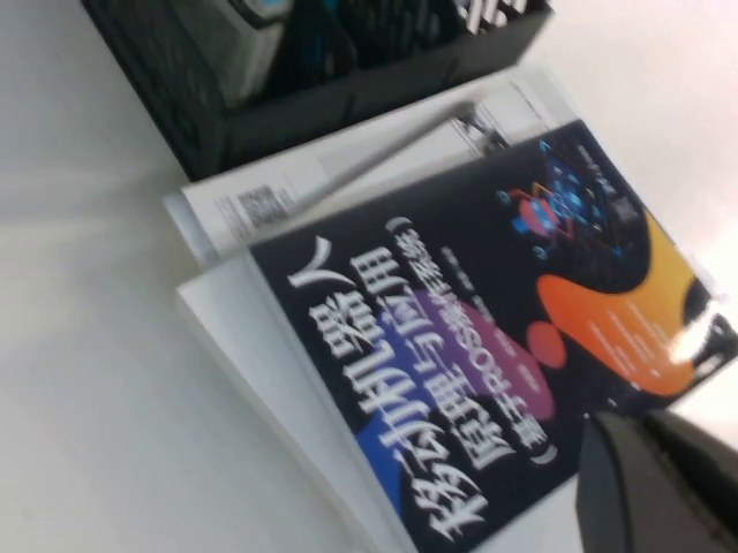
the spot at pixel (266,52) range from camera = 37.2 cm
camera depth of the spot at pixel (104,186) = 43.2 cm
the spot at pixel (102,70) vs the spot at pixel (460,230) nearer = the spot at pixel (460,230)
the spot at pixel (367,148) depth estimate = 44.1 cm
depth at the spot at pixel (503,313) = 38.6 cm
